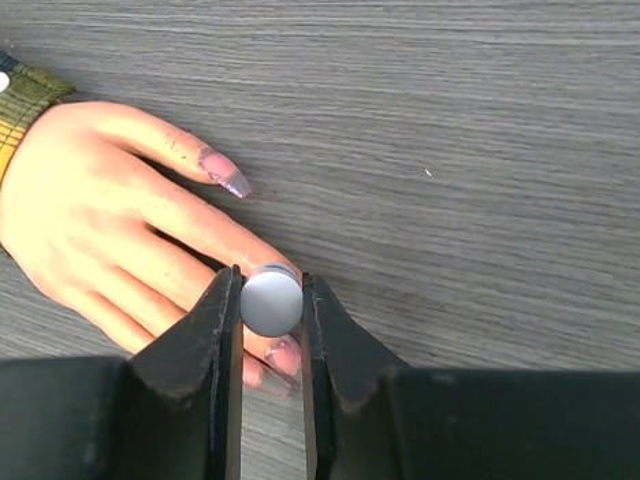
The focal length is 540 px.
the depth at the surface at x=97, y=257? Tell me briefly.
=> The camera sees the surface at x=97, y=257 at a depth of 19.8 centimetres.
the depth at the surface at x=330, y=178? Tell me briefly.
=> The camera sees the surface at x=330, y=178 at a depth of 20.4 centimetres.
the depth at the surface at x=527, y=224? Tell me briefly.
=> The camera sees the surface at x=527, y=224 at a depth of 18.0 centimetres.
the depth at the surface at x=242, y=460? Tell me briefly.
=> The camera sees the surface at x=242, y=460 at a depth of 19.4 centimetres.
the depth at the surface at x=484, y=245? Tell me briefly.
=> The camera sees the surface at x=484, y=245 at a depth of 18.3 centimetres.
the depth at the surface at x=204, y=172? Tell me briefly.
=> The camera sees the surface at x=204, y=172 at a depth of 20.0 centimetres.
